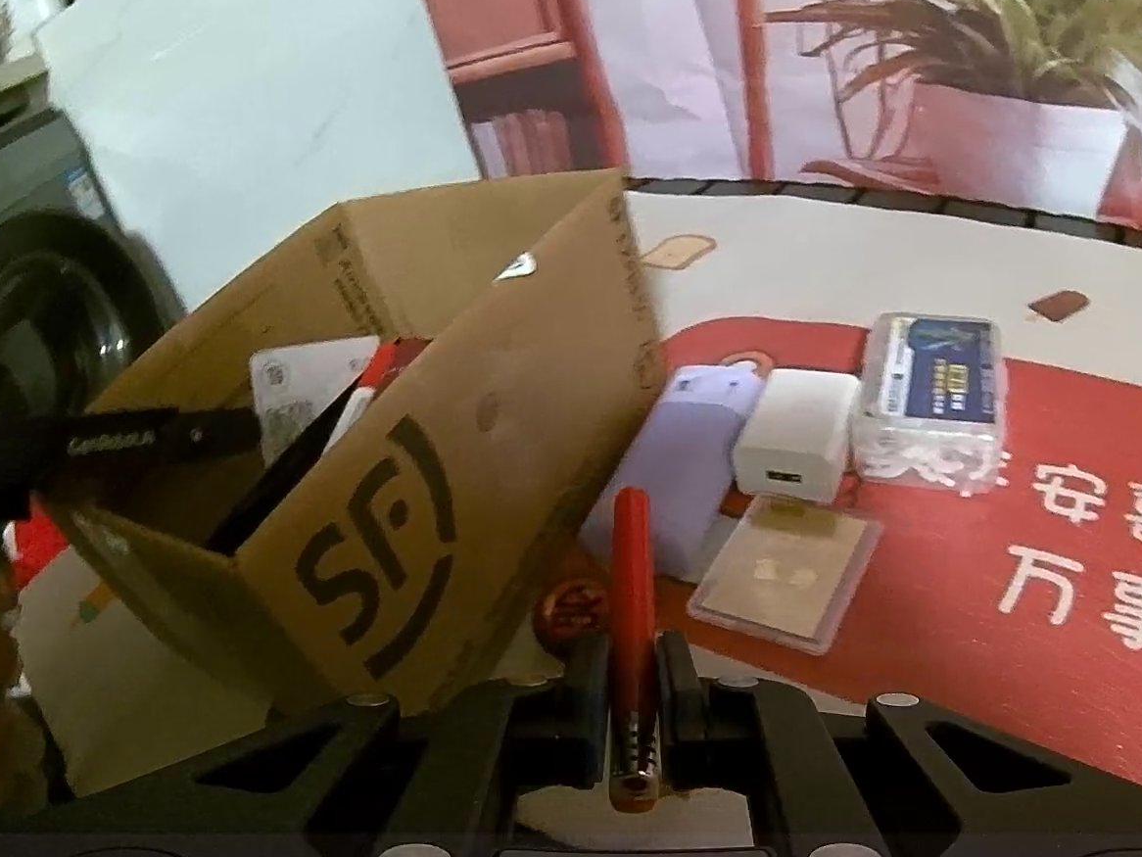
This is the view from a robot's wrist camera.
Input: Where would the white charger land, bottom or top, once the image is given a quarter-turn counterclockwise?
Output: Top
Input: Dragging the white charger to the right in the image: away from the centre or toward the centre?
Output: Away from the centre
